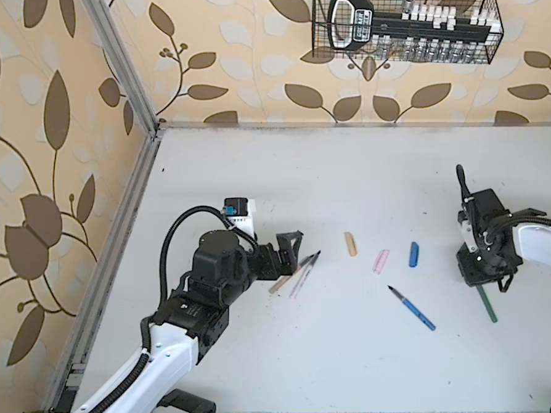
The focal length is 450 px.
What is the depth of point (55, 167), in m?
0.872
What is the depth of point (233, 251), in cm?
63.8
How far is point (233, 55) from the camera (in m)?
1.094
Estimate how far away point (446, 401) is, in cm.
80.5
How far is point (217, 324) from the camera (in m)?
0.616
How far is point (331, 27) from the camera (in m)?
0.859
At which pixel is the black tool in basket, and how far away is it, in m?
(354, 20), 0.845 m
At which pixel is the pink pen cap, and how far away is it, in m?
(381, 258), 0.966 m
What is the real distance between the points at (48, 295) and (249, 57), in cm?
65.5
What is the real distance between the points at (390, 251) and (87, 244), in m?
0.657
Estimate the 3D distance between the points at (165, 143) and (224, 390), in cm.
65.6
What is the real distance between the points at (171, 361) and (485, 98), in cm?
97.8
